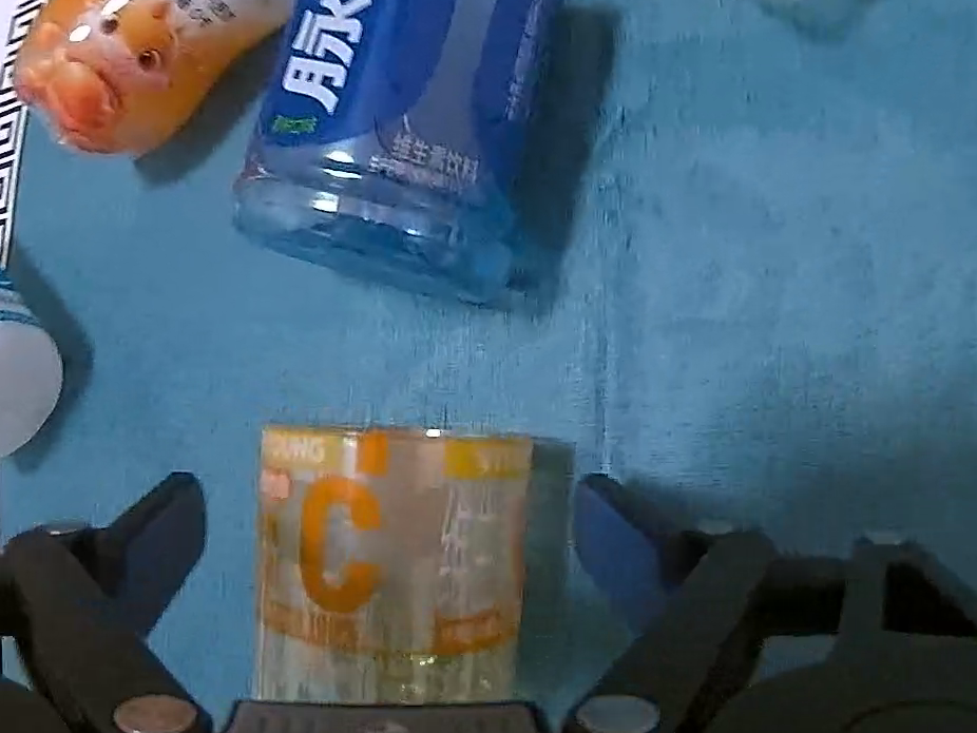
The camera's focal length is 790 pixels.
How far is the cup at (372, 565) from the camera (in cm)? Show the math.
True span ~ 4.9 cm
Endpoints: (256, 562), (523, 570)
Apparent span = sqrt((523 - 256)**2 + (570 - 562)**2) = 267 px
Distance from the camera = focal length * true span / apparent span = 790 * 4.9 / 267 = 14.5 cm
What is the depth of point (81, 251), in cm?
26.6
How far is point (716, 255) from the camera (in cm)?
17.2
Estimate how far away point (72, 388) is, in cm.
25.9
